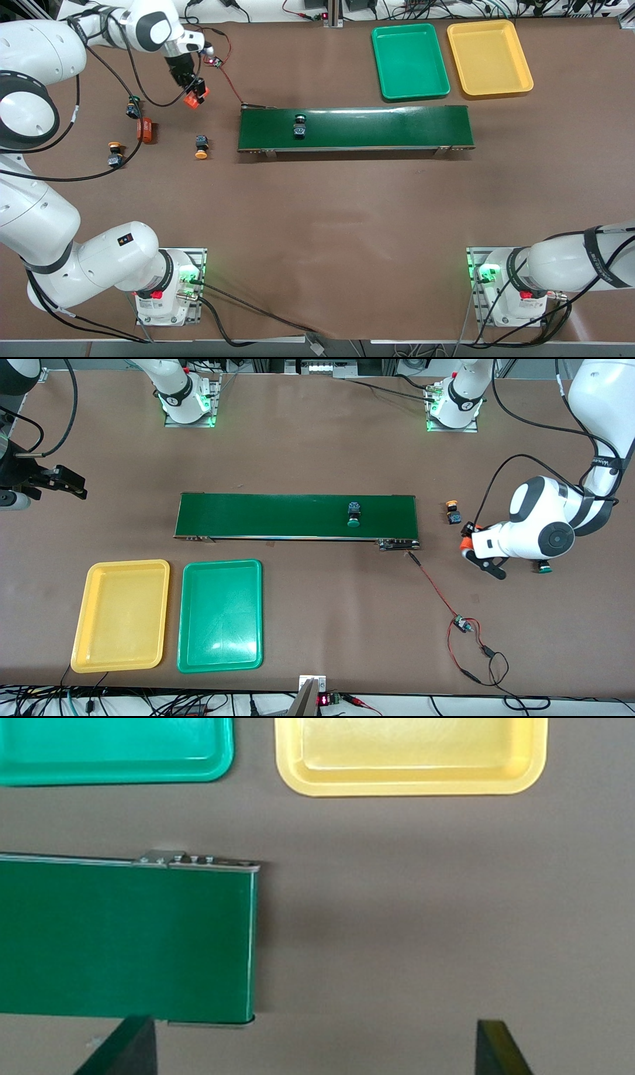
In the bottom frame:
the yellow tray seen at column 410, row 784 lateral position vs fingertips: 67 mm right.
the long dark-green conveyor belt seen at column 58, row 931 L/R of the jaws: Left.
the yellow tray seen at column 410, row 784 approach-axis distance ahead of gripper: 381 mm.
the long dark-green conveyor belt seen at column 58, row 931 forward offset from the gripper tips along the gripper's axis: 335 mm.
